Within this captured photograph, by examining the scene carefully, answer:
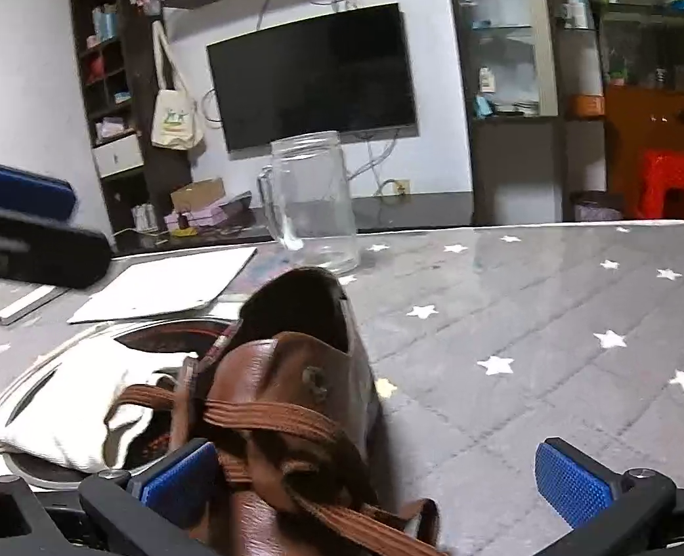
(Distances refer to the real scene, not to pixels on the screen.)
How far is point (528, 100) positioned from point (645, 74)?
33.58 inches

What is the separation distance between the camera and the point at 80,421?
0.999ft

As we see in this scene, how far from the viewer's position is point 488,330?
13.84 inches

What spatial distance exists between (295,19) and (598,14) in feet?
5.074

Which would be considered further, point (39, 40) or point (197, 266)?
point (39, 40)

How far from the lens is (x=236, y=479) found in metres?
0.138

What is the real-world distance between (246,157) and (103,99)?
94.2cm

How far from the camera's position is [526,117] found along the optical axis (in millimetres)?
1853

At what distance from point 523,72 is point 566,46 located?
1.015 ft

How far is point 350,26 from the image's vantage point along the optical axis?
2.236 meters

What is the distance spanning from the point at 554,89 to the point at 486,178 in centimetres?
59.6

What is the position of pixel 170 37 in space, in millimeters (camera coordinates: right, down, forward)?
(-1026, -1431, 2524)

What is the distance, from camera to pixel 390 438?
0.261m

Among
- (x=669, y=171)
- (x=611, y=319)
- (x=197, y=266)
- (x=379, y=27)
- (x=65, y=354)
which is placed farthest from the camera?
(x=379, y=27)

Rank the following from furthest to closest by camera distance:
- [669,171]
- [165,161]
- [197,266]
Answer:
[165,161] > [669,171] > [197,266]

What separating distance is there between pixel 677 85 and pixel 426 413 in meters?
2.614

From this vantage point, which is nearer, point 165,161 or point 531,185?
point 531,185

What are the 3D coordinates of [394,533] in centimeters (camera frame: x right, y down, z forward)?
(1.4, 7.4, 12.8)

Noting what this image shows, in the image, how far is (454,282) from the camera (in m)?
0.446

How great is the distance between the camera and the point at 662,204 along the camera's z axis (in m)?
1.853

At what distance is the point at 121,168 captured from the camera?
2.558m

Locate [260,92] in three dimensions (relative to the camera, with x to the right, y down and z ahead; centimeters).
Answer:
(-44.5, -100.6, 249.2)

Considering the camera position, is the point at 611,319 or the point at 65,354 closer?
the point at 611,319
